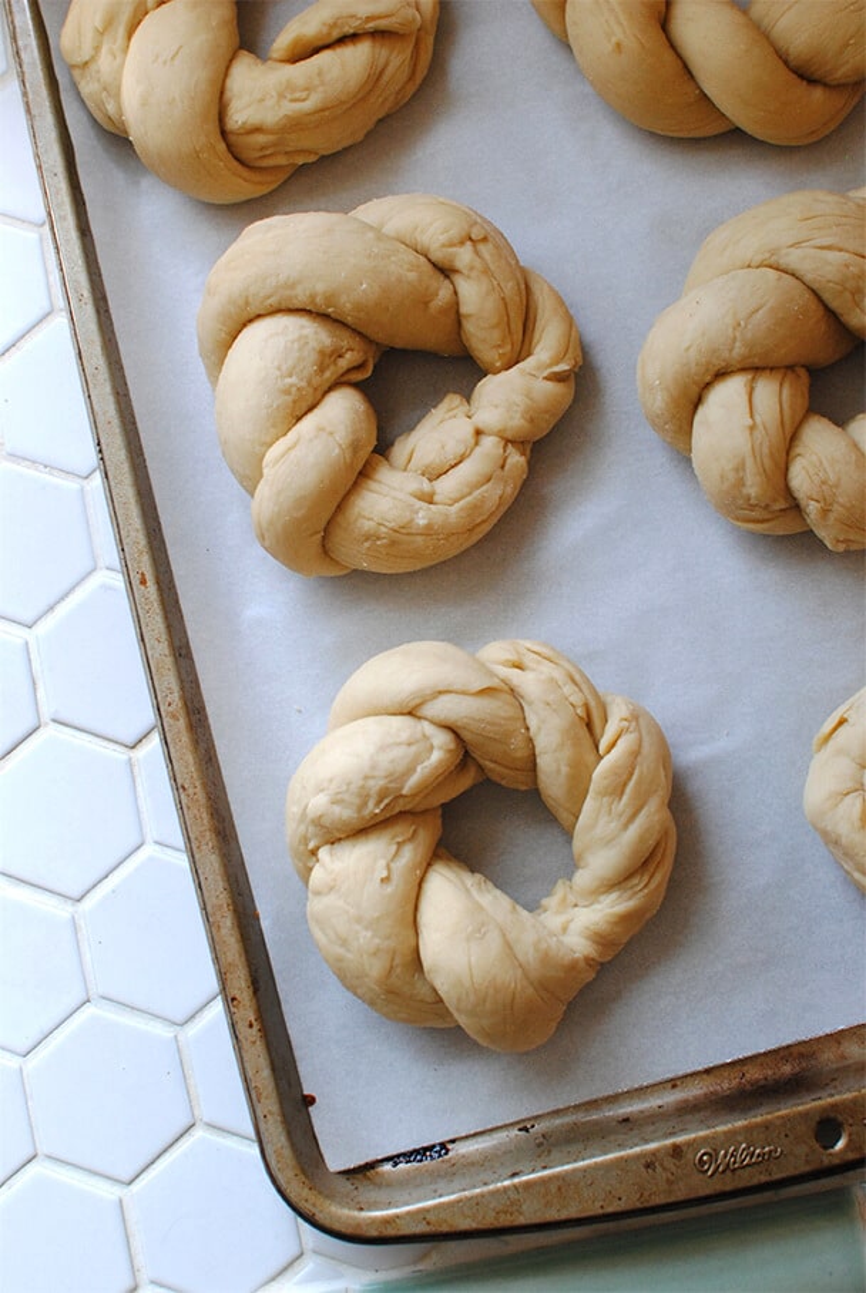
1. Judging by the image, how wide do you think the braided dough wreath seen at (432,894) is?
11.4cm.
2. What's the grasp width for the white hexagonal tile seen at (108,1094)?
5.2cm.
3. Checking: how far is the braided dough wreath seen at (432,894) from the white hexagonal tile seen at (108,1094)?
13.0cm.
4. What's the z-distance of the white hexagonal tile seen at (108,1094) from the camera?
61.2cm.
